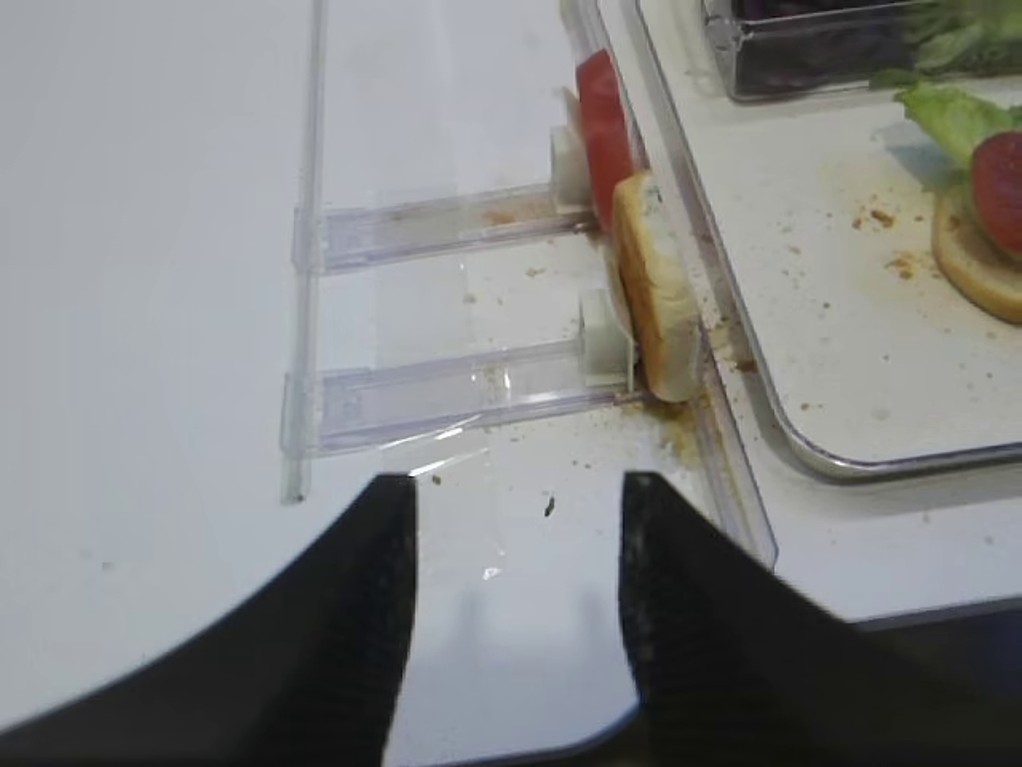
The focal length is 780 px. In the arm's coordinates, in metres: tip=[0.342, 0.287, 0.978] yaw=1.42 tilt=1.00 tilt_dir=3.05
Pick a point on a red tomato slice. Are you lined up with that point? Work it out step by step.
Red tomato slice: pixel (998, 155)
Going straight down, the gripper lands at: (559, 733)
Error right in the picture ≈ 0.194 m
Error up in the picture ≈ 0.207 m
Picture right, in the arm's axes = (cos(yaw), sin(yaw)) = (cos(1.42), sin(1.42)) = (0.150, 0.989)
Picture up, in the arm's axes = (-sin(yaw), cos(yaw)) = (-0.989, 0.150)
Move = error right * picture right + error up * picture up = 0.194 * (0.150, 0.989) + 0.207 * (-0.989, 0.150) = (-0.176, 0.223) m
Goal = tip + move = (0.342, 0.287) + (-0.176, 0.223) = (0.166, 0.510) m
Distance to move = sqrt((-0.176)^2 + 0.223^2) = 0.284 m
Lined up (within 0.02 m)? 0.284 >= 0.02, so no
